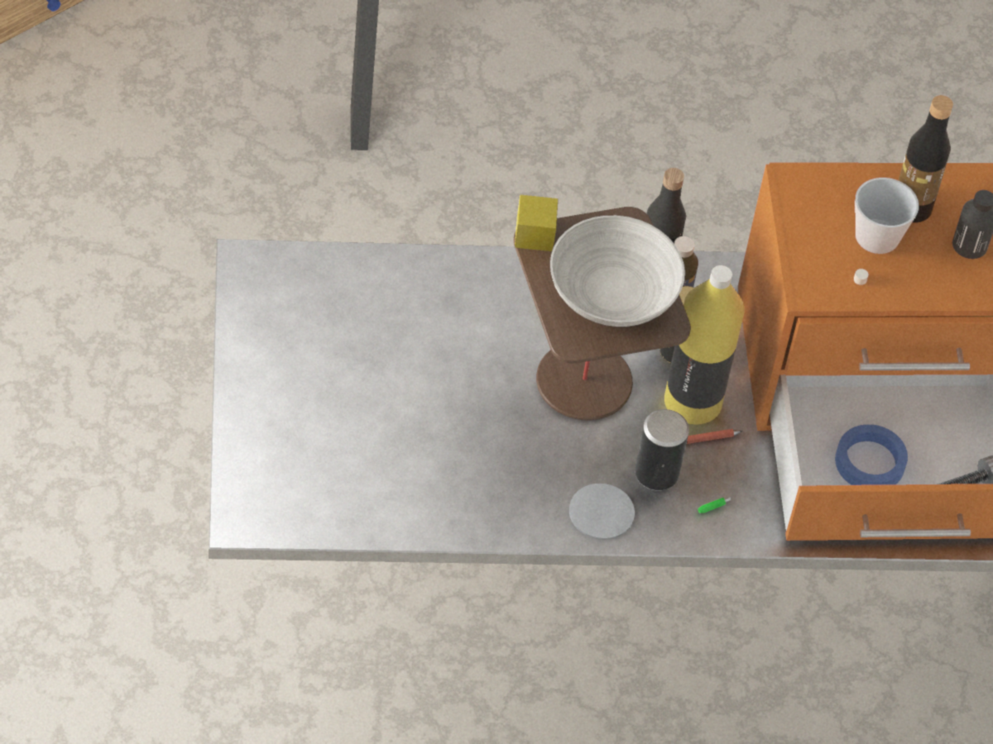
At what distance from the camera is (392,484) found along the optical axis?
15.337 ft

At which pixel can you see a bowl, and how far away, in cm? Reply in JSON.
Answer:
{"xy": [616, 270], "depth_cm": 462.4}

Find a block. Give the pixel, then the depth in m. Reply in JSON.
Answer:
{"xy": [536, 222], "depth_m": 4.598}

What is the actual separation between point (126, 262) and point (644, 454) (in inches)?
64.96

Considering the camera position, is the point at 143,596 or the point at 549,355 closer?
the point at 549,355

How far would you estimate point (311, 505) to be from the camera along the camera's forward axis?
4.64 meters

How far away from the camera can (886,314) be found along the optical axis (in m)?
4.57

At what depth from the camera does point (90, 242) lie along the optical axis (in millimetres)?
6012

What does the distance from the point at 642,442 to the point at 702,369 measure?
14.1 centimetres

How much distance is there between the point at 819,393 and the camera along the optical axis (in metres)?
4.82

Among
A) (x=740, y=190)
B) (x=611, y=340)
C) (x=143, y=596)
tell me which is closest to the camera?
(x=611, y=340)

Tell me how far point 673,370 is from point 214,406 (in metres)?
0.68

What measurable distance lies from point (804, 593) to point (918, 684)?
26.1 centimetres

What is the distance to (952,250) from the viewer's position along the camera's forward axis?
463.7 cm

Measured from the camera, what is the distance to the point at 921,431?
4.79 m

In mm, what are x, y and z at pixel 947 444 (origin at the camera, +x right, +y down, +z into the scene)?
(673, 108, 4780)

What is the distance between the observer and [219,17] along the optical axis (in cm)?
637.0

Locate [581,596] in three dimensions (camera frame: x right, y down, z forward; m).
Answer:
(0.149, 0.395, 5.637)

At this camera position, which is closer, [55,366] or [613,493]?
[613,493]
